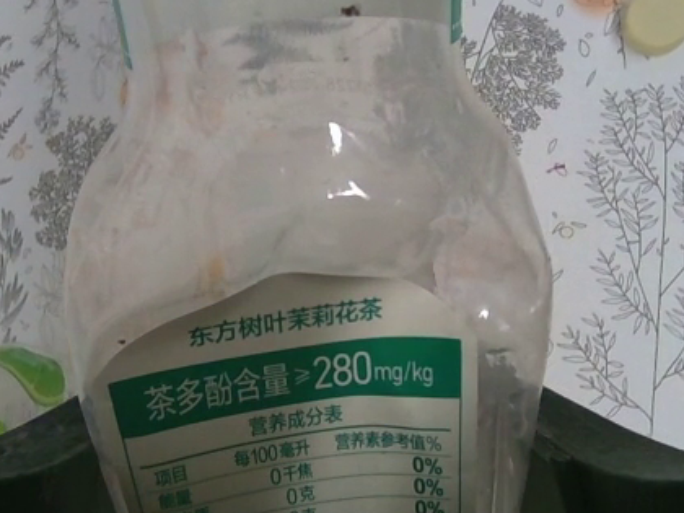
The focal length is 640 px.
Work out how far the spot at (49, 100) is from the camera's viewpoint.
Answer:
about 38.1 centimeters
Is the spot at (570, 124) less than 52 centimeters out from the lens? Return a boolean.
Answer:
true
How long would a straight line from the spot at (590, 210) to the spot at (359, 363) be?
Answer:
about 26.3 centimeters
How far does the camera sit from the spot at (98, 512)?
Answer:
about 7.3 centimeters
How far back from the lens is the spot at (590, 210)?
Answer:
about 30.8 centimeters
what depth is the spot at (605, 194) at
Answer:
about 30.7 centimeters
